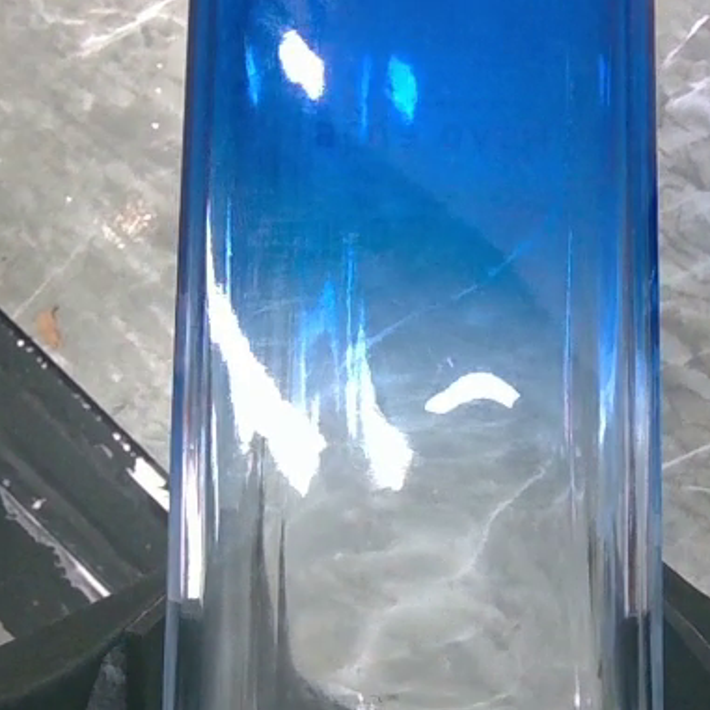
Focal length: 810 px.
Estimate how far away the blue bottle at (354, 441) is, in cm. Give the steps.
Real span ~ 5.9 cm
Edges: (174, 441), (656, 441)
Span in the image = 656 - 174 = 482 px
Depth = focal length * real span / span in the image = 810 * 5.9 / 482 = 9.9 cm
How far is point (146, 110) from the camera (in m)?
0.369
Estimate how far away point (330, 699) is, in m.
0.097
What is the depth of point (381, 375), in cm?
9.8
